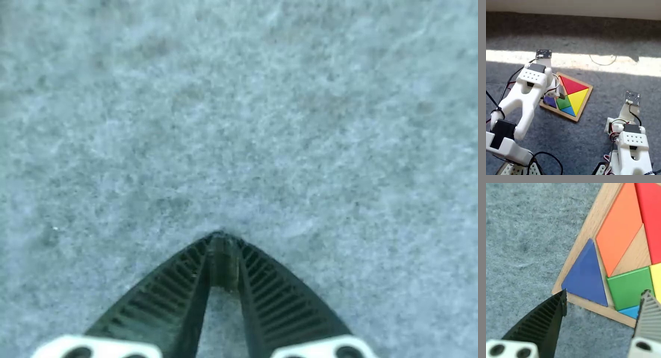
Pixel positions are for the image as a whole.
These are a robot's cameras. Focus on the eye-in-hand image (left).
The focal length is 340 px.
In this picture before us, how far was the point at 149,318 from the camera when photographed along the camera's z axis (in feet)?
0.270

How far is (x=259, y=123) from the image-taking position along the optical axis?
0.111 metres

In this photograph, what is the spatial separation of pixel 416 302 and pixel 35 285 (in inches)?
5.31

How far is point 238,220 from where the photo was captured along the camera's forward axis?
4.55 inches

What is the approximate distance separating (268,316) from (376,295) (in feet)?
0.164

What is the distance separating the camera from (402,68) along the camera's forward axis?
0.105 m

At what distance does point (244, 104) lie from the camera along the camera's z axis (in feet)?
0.361

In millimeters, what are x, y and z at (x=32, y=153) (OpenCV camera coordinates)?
(-75, -9, 117)

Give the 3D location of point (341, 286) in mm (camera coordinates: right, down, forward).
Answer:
(32, 37, 116)

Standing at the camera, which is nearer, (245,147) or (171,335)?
(171,335)

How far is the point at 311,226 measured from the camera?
114 mm

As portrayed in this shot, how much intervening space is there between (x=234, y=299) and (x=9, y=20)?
0.122 m

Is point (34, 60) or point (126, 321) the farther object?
point (34, 60)

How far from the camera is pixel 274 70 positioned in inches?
4.25

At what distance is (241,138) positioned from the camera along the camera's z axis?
11.2 centimetres

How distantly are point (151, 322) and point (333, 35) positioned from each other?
0.096 metres

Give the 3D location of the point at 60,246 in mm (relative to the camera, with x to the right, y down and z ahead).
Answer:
(-67, 24, 121)

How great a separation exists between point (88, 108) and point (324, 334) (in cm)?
10.0

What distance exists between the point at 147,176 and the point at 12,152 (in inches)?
1.91

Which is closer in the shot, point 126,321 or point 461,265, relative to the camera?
point 126,321

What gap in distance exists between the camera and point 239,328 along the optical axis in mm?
120
